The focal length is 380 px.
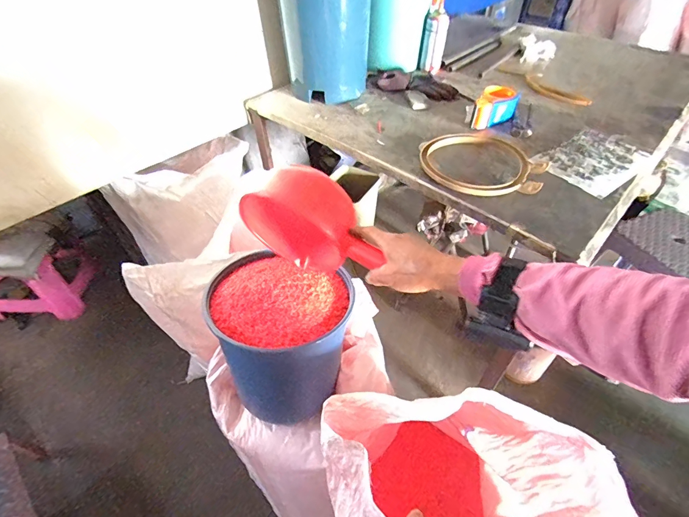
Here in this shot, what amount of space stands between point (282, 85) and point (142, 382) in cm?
113.4

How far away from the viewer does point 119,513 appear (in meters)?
1.08

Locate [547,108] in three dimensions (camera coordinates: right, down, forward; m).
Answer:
(0.565, -0.417, 1.053)

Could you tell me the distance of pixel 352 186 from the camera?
1.75m

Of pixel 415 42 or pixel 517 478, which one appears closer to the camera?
pixel 517 478

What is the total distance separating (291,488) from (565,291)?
0.69 metres

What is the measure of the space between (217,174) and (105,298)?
0.91 metres

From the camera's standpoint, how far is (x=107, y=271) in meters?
1.55

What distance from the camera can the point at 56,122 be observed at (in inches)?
35.45

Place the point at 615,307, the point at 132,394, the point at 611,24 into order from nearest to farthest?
the point at 615,307 → the point at 132,394 → the point at 611,24

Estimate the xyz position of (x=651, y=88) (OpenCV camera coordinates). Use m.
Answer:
(0.875, -0.484, 1.081)

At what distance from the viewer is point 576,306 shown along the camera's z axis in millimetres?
338

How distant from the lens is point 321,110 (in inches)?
41.13

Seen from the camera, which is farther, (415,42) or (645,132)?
(415,42)

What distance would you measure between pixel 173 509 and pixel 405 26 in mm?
1663

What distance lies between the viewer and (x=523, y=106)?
40.75 inches

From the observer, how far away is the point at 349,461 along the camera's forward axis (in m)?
0.48

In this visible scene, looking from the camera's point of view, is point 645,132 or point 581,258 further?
point 645,132

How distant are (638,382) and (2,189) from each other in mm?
1127

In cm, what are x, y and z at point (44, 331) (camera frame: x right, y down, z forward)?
(-120.7, 29.5, 152.4)

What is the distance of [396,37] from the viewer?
1.18 meters

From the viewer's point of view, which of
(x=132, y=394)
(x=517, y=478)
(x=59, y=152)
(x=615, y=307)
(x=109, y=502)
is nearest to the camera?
(x=615, y=307)

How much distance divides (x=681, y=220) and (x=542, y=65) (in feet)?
2.16
